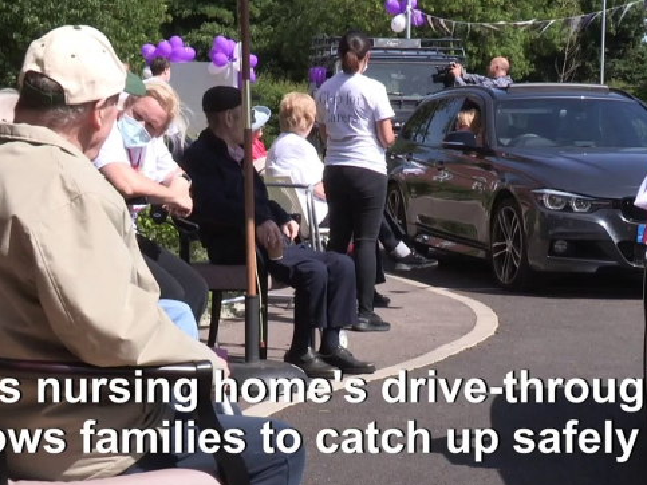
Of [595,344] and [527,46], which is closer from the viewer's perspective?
[595,344]

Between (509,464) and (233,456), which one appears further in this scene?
(509,464)

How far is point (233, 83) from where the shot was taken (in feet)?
58.4

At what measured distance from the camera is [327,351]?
735 cm

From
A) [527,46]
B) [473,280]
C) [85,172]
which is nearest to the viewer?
[85,172]

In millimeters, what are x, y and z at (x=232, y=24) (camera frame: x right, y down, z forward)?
(-4562, -10906, 68763)

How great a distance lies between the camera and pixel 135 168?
22.7ft

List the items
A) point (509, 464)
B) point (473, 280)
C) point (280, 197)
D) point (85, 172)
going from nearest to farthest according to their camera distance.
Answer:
point (85, 172) → point (509, 464) → point (280, 197) → point (473, 280)

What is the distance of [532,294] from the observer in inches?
427

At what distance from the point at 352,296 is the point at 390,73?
57.3ft

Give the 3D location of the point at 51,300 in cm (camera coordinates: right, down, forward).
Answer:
(-58, 13, 295)

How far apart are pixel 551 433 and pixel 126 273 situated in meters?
3.51

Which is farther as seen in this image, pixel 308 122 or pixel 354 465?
pixel 308 122

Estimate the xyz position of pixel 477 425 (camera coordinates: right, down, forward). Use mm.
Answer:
(712, 845, 6317)

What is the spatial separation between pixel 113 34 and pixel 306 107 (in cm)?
2944

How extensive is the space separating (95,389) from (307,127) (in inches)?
256

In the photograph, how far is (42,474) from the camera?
3143 millimetres

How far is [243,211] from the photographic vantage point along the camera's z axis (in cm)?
708

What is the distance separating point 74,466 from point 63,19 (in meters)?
35.9

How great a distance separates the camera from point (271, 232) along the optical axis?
6.96 metres

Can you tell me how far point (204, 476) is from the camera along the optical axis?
3.25 meters

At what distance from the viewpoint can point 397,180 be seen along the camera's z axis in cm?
1334

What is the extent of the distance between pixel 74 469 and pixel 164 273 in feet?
9.44
